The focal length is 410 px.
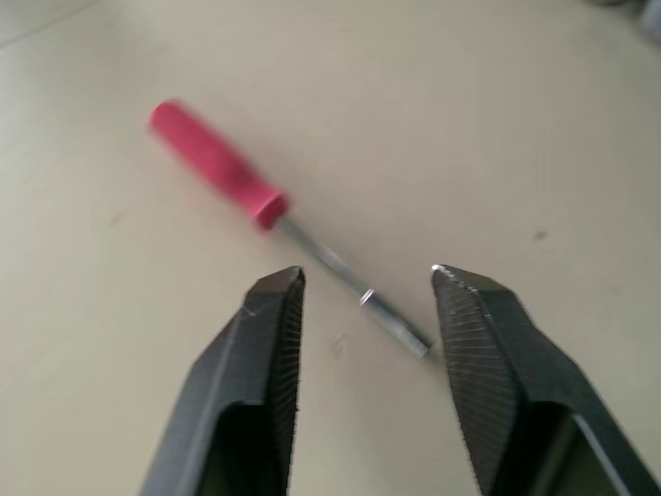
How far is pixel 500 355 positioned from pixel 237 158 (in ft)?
0.512

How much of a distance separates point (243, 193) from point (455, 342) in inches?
4.97

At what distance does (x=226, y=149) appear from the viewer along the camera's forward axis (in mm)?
190

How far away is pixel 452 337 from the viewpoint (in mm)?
86

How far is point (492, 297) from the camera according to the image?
0.074m

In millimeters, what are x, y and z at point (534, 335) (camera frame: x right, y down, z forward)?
(33, 14, 65)

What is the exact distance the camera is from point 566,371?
0.200 feet

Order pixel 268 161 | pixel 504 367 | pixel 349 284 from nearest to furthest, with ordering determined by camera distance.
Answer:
pixel 504 367
pixel 349 284
pixel 268 161

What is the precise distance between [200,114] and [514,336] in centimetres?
20.1

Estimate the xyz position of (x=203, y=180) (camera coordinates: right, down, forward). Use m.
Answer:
(-0.065, -0.033, 0.200)

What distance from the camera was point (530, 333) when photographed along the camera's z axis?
0.066 meters

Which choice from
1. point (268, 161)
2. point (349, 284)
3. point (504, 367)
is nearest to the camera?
point (504, 367)

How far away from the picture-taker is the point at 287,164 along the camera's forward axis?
0.663 feet

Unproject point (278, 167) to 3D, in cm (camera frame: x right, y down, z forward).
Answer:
(-2.8, -4.0, 20.1)

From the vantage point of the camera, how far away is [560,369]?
0.061 m

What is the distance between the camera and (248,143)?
0.208 metres

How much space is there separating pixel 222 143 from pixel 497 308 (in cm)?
16.0

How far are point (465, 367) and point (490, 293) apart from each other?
1.5cm

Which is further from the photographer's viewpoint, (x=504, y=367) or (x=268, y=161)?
(x=268, y=161)

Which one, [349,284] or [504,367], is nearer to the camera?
[504,367]

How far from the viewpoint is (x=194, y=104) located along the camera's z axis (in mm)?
219

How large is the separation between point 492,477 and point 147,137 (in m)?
0.214

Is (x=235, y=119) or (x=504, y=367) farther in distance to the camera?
(x=235, y=119)
